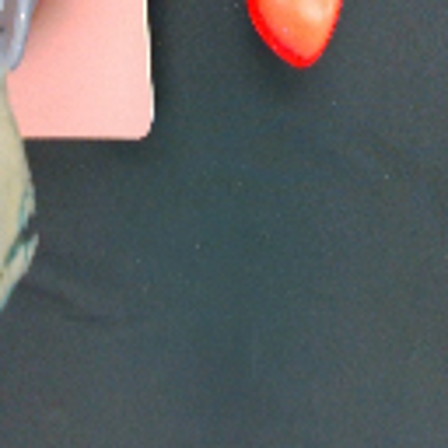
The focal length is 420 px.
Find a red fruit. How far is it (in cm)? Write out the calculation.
Pixel: (295, 26)
Opposite edges: (260, 35), (330, 35)
Span in the image = 330 - 260 = 70 px
Actual span ≈ 4.0 cm
Distance from the camera = focal length × actual span / span in the image = 420 × 4.0 / 70 = 24.0 cm
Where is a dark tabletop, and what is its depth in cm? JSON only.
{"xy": [264, 281], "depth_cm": 34.5}
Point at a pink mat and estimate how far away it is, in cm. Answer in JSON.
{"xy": [78, 71], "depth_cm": 26.5}
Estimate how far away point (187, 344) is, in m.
0.36
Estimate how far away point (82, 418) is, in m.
0.38
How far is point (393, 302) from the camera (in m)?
0.35
